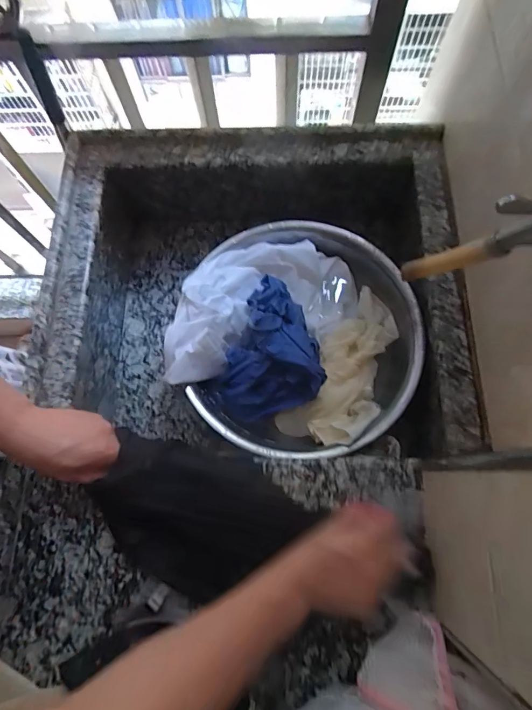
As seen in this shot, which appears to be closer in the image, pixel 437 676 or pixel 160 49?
pixel 437 676

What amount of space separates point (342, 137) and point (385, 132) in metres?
0.065

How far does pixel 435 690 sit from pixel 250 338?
17.53 inches

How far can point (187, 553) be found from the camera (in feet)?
1.395

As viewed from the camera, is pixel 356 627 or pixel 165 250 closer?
pixel 356 627

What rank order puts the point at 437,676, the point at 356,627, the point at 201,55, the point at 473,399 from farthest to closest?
the point at 201,55 > the point at 473,399 > the point at 356,627 > the point at 437,676

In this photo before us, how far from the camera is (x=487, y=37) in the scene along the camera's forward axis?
1.829 feet

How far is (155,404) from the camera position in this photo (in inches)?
25.84

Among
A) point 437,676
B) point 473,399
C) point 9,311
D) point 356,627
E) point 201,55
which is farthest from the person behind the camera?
point 9,311

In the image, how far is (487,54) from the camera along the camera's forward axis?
0.580 meters

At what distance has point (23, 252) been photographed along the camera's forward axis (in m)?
1.076

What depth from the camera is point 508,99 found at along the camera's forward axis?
0.638m

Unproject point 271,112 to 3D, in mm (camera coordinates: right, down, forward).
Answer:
(9, -379, 618)

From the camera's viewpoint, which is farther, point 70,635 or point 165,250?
point 165,250

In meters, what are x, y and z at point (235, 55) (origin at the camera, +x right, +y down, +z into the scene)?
(-0.042, -0.417, 0.549)

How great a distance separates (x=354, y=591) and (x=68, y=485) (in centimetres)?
33.6

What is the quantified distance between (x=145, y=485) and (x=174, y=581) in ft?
0.352

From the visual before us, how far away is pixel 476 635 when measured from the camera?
0.351 m

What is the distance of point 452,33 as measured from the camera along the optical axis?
580 millimetres

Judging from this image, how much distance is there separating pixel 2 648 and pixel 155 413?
1.090 feet

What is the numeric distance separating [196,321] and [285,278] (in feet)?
0.540

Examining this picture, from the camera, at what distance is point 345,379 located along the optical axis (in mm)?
594

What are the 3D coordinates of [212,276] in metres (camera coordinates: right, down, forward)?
(-0.080, -0.118, 0.595)
